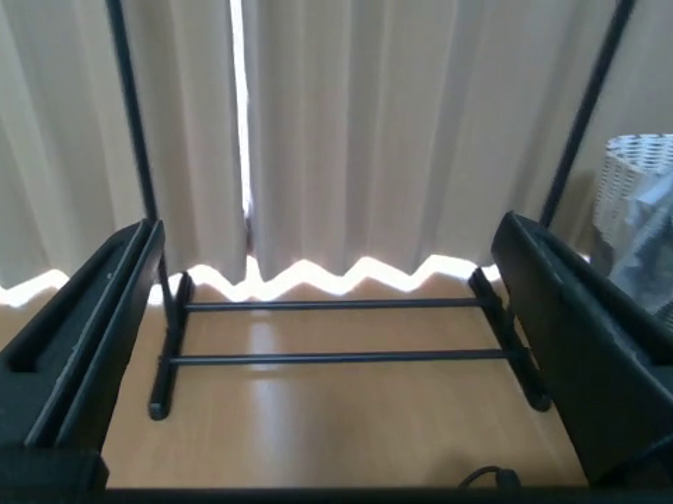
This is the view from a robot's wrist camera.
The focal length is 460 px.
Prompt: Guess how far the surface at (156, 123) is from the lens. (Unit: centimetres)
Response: 89.4 centimetres

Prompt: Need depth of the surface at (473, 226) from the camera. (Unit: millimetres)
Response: 1157 millimetres

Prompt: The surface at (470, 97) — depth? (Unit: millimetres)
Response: 953 millimetres

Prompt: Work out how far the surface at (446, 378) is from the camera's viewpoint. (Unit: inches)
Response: 37.7 inches

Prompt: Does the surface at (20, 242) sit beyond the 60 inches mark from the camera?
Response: no

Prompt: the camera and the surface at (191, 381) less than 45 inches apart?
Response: yes

